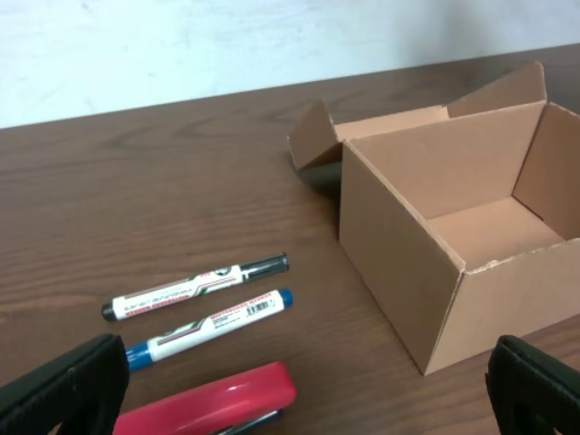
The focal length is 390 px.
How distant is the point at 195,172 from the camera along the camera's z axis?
43.6 centimetres

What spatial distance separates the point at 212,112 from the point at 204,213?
221mm

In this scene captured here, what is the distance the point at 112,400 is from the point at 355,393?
18.2 cm

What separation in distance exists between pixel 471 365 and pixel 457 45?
0.596m

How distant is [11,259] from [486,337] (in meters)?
0.376

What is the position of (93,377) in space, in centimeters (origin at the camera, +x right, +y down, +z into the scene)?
(-4.1, 3.3, 8.3)

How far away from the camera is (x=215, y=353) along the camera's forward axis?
0.869ft

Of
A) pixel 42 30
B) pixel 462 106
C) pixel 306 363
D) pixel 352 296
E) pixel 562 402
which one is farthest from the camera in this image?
pixel 42 30

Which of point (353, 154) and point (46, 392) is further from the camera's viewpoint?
point (353, 154)

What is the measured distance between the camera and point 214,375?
0.829ft

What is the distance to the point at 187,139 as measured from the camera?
49.2 centimetres

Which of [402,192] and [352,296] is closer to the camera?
[352,296]

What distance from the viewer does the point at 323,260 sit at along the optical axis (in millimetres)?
327

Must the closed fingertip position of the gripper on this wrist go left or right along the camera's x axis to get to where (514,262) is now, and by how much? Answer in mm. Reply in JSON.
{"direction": "right", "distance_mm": 105}

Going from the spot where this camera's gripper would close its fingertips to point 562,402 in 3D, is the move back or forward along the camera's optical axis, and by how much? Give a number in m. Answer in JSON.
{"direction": "back", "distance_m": 0.028}

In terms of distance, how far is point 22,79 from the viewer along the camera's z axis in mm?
506

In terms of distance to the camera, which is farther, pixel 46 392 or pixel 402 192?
pixel 402 192

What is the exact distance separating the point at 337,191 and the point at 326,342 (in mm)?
175

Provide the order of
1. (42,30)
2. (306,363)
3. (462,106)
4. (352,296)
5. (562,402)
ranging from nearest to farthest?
1. (562,402)
2. (306,363)
3. (352,296)
4. (462,106)
5. (42,30)

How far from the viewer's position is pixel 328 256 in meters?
0.330

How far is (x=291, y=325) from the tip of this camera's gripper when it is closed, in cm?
18.9

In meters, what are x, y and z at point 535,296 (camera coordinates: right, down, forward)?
(0.142, 0.046, 0.219)

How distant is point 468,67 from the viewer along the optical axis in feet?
2.156

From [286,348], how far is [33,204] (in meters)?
0.306

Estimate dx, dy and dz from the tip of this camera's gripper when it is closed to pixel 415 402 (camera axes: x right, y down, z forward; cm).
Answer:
(7.3, 7.8, 13.8)

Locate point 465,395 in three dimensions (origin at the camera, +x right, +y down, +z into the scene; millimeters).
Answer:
(108, 109, 234)

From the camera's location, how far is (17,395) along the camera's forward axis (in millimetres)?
65
